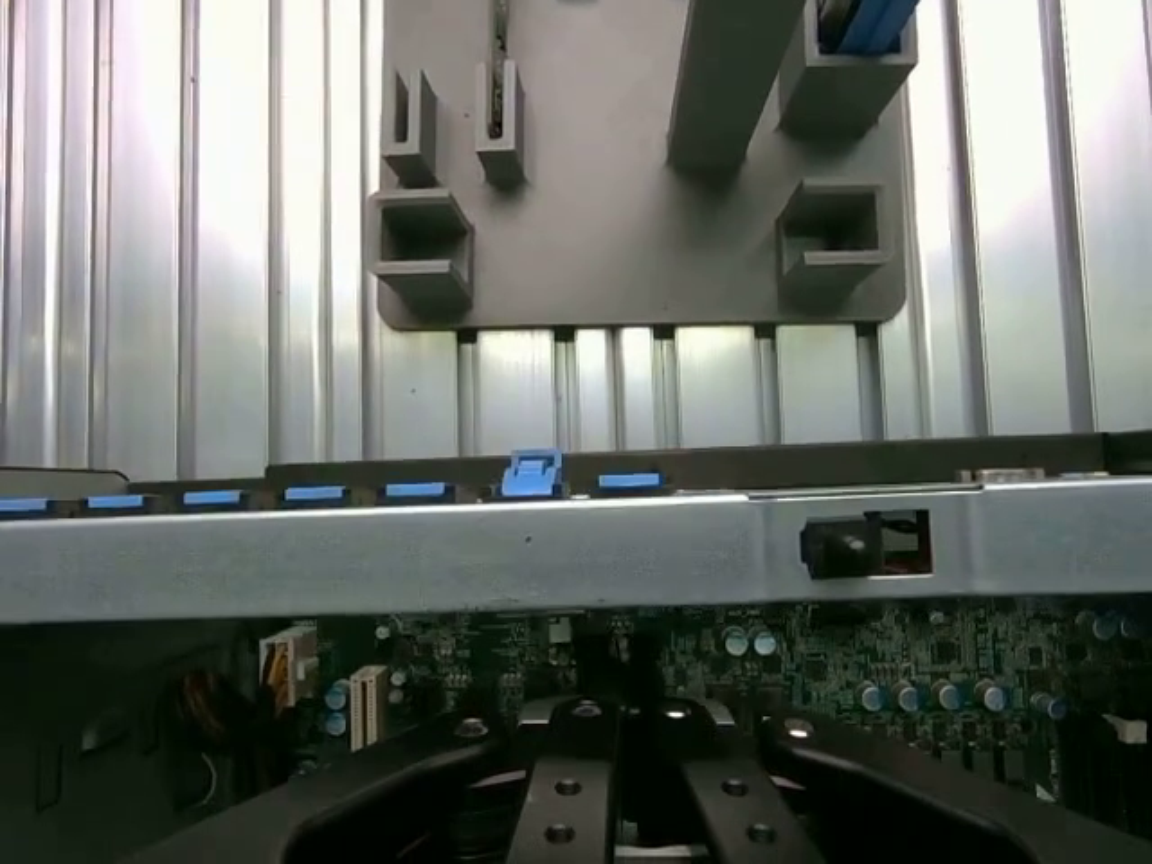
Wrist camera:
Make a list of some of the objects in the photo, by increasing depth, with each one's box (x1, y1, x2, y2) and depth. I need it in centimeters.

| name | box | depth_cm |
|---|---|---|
| blue plastic clip | [598, 472, 662, 491] | 13.4 |
| blue plastic clip | [383, 482, 448, 499] | 13.9 |
| blue plastic clip | [283, 486, 346, 502] | 14.0 |
| blue plastic clip | [182, 490, 241, 508] | 14.1 |
| blue plastic clip | [500, 450, 562, 499] | 15.0 |
| green circuit board | [319, 599, 1150, 754] | 25.1 |

